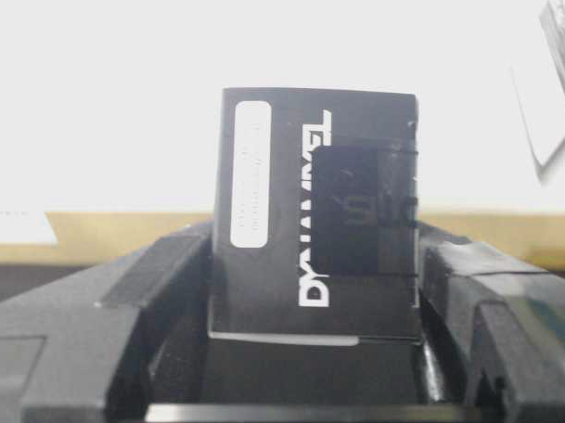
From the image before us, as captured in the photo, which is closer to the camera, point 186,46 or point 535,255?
point 186,46

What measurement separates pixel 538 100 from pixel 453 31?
5.0cm

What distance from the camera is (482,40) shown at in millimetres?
261

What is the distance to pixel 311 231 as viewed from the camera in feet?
0.426

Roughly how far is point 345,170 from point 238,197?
2.4cm

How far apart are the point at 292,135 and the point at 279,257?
0.088ft

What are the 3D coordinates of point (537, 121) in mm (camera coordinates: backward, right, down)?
(-238, 100, -35)

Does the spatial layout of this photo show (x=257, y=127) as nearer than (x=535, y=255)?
Yes

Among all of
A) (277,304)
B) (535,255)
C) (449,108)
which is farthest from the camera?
(535,255)

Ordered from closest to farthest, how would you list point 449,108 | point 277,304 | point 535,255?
point 277,304 → point 449,108 → point 535,255

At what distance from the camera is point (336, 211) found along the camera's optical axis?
130mm

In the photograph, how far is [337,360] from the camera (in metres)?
0.295

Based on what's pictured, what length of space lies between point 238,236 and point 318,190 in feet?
0.065

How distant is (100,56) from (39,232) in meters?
0.085

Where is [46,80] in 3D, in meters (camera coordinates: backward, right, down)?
(-0.235, -0.091, -0.051)

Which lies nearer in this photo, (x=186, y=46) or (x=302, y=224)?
(x=302, y=224)

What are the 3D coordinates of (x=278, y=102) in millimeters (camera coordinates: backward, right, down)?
(-135, -1, -24)

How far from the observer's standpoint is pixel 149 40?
247 millimetres

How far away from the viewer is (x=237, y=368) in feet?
0.945

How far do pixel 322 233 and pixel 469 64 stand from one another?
0.159 meters

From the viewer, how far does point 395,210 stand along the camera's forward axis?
13.0 centimetres

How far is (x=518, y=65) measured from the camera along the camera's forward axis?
25.4cm

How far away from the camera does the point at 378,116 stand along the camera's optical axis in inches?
5.26
